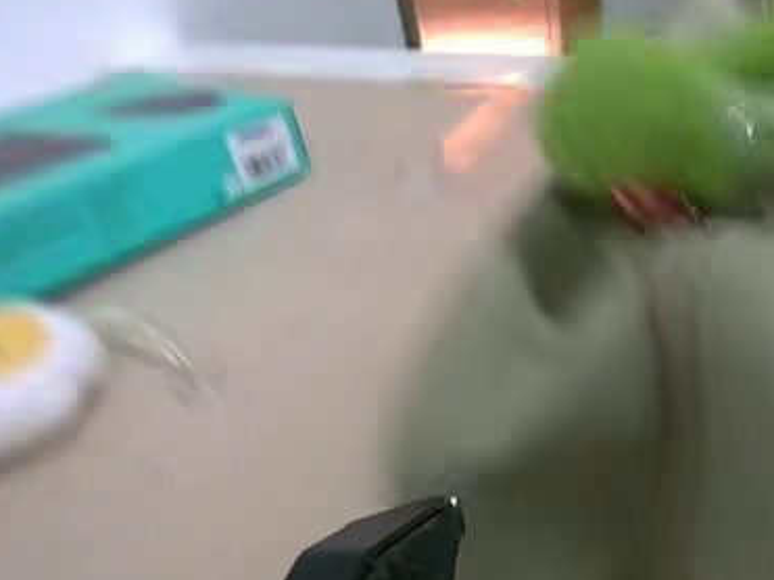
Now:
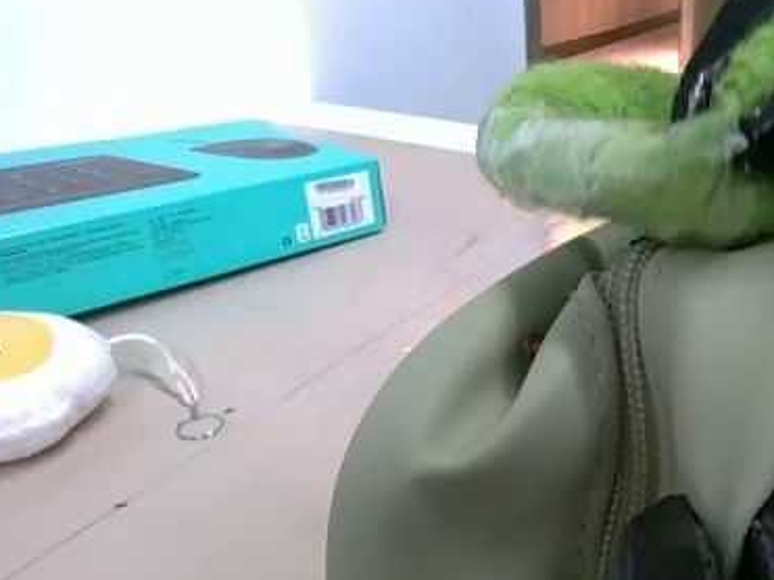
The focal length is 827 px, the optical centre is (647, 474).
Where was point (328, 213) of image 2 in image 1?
[253, 164]
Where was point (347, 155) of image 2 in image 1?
[258, 102]
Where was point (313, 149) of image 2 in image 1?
[222, 99]
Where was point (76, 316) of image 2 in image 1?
[33, 302]
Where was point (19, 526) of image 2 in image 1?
[66, 506]
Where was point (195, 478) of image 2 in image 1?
[213, 438]
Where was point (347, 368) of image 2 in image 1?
[319, 314]
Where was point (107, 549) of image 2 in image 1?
[156, 513]
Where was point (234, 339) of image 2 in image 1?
[200, 302]
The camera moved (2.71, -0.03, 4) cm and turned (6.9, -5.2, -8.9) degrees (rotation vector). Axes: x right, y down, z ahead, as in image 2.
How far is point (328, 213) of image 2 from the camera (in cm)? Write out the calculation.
Match in image 1: (253, 164)
Lens distortion: small
With the camera's turn undone = (253, 164) rotated by (-6.9, 5.2, 8.9) degrees = (395, 235)
Shift in x = 395 − 328 = 67 px
Pixels from centre = 395 − 647 = -252 px
Depth = (focal length × move right − pixels from centre × move ahead) ÷ shift = (827 × 2.71 − (-252) × 4) ÷ 67 = (2241.17 − (-1008)) ÷ 67 = 3249.17 ÷ 67 = 48.5 cm
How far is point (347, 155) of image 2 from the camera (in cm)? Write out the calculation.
Match in image 1: (258, 102)
Lens distortion: small
With the camera's turn undone = (258, 102) rotated by (-6.9, 5.2, 8.9) degrees = (411, 181)
Shift in x = 411 − 347 = 64 px
Pixels from centre = 411 − 647 = -236 px
Depth = (focal length × move right − pixels from centre × move ahead) ÷ shift = (827 × 2.71 − (-236) × 4) ÷ 64 = (2241.17 − (-944)) ÷ 64 = 3185.17 ÷ 64 = 49.8 cm
